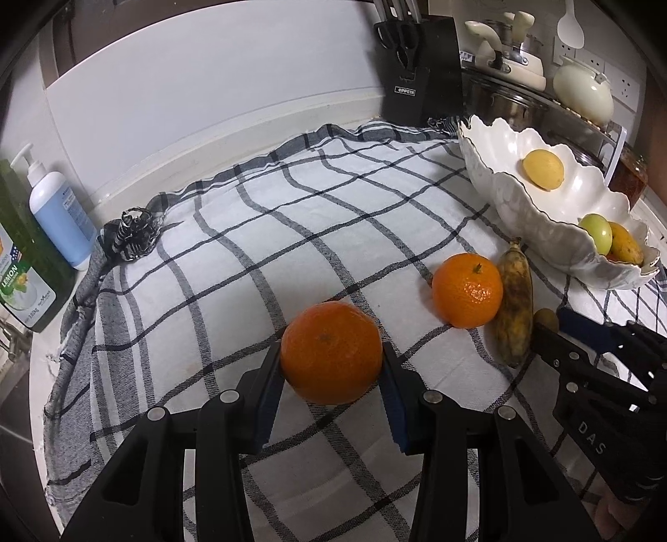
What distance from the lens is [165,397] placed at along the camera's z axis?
130 millimetres

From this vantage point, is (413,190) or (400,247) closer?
(400,247)

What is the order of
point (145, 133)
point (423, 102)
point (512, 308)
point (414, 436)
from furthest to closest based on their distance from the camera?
point (423, 102) > point (145, 133) > point (512, 308) > point (414, 436)

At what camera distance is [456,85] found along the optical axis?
0.321m

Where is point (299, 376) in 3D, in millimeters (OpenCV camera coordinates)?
(-12, 36, 94)

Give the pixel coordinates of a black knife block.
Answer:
[420,79]

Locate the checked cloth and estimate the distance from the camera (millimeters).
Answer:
[250,249], 204 millimeters

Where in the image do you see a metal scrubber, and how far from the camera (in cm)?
(133, 236), 20.8 cm

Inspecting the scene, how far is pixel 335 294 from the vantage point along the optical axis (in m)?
0.172

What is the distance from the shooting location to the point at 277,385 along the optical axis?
9.4 centimetres

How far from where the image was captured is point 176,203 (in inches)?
9.99

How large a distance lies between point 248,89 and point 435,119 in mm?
310

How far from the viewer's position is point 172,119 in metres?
0.240

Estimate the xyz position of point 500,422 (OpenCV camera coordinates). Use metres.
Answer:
(0.053, 0.044, 0.058)

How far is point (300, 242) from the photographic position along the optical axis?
0.206m

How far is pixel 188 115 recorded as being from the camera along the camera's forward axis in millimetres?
251

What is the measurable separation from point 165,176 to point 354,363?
342 mm

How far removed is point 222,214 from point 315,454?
8.81 inches

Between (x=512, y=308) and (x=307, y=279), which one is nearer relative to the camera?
(x=512, y=308)

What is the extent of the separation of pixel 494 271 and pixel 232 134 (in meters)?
0.351
